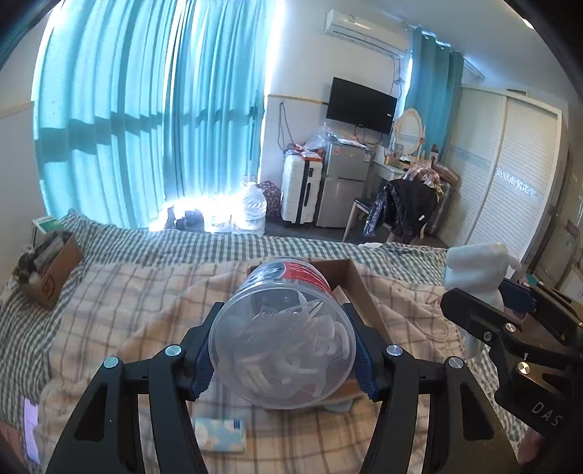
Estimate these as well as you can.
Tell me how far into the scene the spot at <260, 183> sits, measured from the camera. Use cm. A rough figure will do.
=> 204 cm
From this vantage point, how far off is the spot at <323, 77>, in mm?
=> 1596 mm
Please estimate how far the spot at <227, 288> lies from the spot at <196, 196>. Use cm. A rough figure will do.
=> 203 cm
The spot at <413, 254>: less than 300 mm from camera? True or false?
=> false
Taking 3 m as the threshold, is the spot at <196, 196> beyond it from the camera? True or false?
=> false
